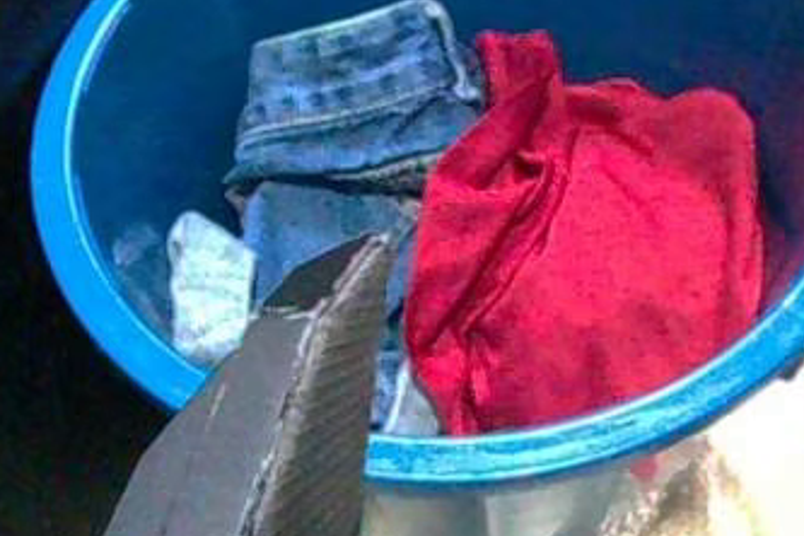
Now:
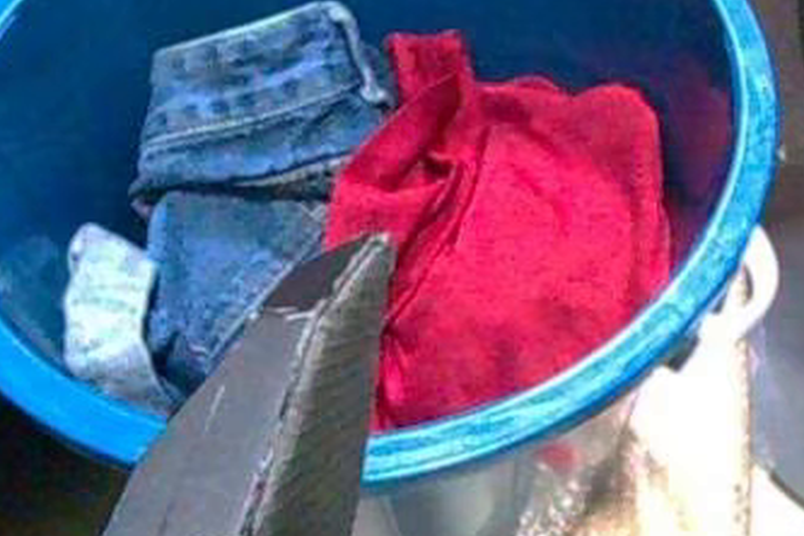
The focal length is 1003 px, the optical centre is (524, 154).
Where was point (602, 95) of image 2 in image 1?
[696, 100]
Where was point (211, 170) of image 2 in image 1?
[306, 162]
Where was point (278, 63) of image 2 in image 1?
[376, 59]
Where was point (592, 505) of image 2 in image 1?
[665, 512]
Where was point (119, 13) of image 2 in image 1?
[223, 5]
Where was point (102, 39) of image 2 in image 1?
[207, 30]
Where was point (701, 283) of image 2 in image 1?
out of view
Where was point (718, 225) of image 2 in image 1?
out of view
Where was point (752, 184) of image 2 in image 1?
out of view
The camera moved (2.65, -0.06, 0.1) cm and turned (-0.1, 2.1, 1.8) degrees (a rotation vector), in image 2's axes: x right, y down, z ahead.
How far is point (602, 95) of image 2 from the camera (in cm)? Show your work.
Match in image 1: (696, 100)
Lens distortion: small
With the camera's turn undone = (696, 100) rotated by (0.1, -2.1, -1.8) degrees = (657, 94)
Disparity in x = 657 - 602 = 55 px
Pixels from centre = 657 - 524 = 133 px
Depth = (focal length * move right - pixels from centre * move ahead) / disparity = (1003 * 2.65 - 133 * 0.1) / 55 = (2657.95 - 13.3) / 55 = 2644.65 / 55 = 48.1 cm
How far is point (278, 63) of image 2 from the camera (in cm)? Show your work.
Match in image 1: (376, 59)
Lens distortion: small
With the camera's turn undone = (376, 59) rotated by (0.1, -2.1, -1.8) degrees = (335, 62)
Disparity in x = 335 - 278 = 57 px
Pixels from centre = 335 - 524 = -189 px
Depth = (focal length * move right - pixels from centre * move ahead) / disparity = (1003 * 2.65 - (-189) * 0.1) / 57 = (2657.95 - (-18.9)) / 57 = 2676.85 / 57 = 47.0 cm
